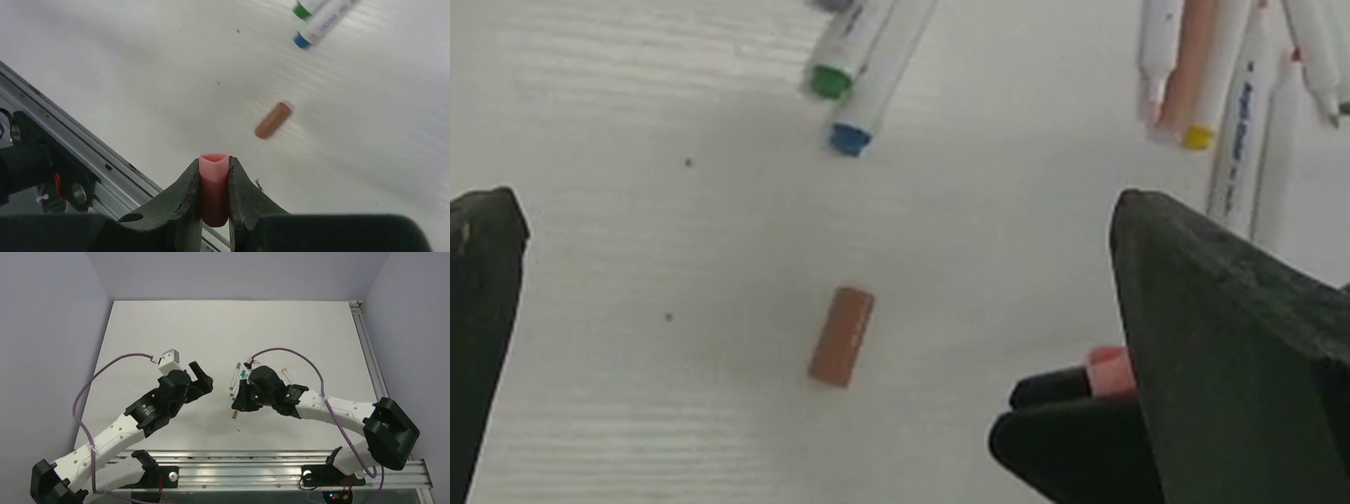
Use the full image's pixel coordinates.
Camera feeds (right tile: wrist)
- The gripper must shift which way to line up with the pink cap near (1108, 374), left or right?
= right
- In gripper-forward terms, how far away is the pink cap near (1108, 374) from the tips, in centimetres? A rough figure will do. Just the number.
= 3
